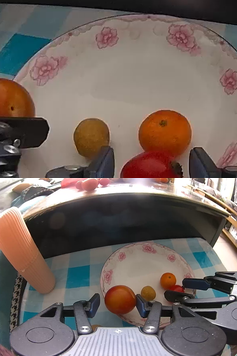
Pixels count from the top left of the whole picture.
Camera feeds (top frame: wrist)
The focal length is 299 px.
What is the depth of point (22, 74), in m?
0.225
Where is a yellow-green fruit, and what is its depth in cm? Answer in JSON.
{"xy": [91, 135], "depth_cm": 18.6}
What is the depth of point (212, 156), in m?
0.183
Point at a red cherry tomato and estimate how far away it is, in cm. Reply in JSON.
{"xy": [151, 174], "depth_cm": 15.7}
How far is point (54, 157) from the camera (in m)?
0.201
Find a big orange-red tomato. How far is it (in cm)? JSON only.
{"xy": [2, 98], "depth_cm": 16.3}
